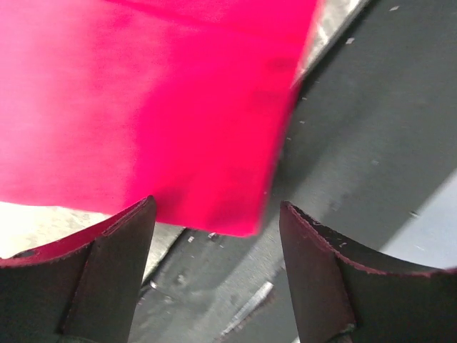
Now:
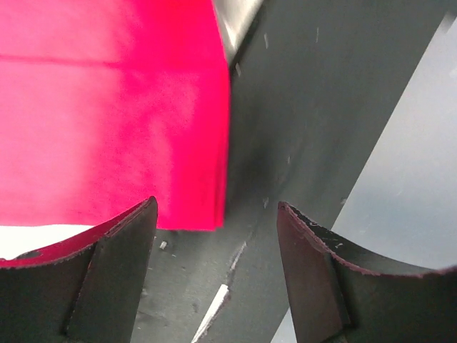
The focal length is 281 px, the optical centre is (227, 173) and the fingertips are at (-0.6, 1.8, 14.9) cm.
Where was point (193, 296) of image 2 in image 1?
[232, 289]
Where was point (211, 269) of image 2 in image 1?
[258, 264]
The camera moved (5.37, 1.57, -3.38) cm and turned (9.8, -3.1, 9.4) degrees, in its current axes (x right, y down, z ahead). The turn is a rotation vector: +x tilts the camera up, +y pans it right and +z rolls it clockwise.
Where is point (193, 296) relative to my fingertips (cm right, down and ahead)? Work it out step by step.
Same point in image 1: (232, 289)
Lens distortion: small
With the camera's turn undone = (232, 289) rotated by (-9.8, 3.1, -9.4) degrees = (273, 347)
Shift in x = 273 − 193 = 80 px
Pixels from centre = 273 − 227 = 46 px
Depth = (focal length × move right − pixels from centre × move ahead) ÷ shift = (281 × 5.37 − 46 × (-3.38)) ÷ 80 = (1508.97 − (-155.48)) ÷ 80 = 1664.45 ÷ 80 = 20.8 cm
Right of the camera = (x − centre x) × depth ÷ focal length = (193 − 227) × 20.8 ÷ 281 = -2.5 cm
Down from the camera = (y − centre y) × depth ÷ focal length = (296 − 173) × 20.8 ÷ 281 = 9.1 cm
Offset = (right, down, depth) − fingertips = (-2.5, 9.1, 20.8) − (-0.6, 1.8, 14.9) = (-1.9, 7.3, 5.9) cm
Between the fingers? no
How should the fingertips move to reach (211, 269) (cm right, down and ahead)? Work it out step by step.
Same point in image 1: (258, 264)
Lens distortion: small
With the camera's turn undone = (258, 264) rotated by (-9.8, 3.1, -9.4) degrees = (296, 313)
Shift in x = 296 − 211 = 85 px
Pixels from centre = 296 − 227 = 69 px
Depth = (focal length × move right − pixels from centre × move ahead) ÷ shift = (281 × 5.37 − 69 × (-3.38)) ÷ 85 = (1508.97 − (-233.22)) ÷ 85 = 1742.19 ÷ 85 = 20.5 cm
Right of the camera = (x − centre x) × depth ÷ focal length = (211 − 227) × 20.5 ÷ 281 = -1.2 cm
Down from the camera = (y − centre y) × depth ÷ focal length = (269 − 173) × 20.5 ÷ 281 = 7.0 cm
Offset = (right, down, depth) − fingertips = (-1.2, 7.0, 20.5) − (-0.6, 1.8, 14.9) = (-0.6, 5.2, 5.6) cm
Between the fingers? no
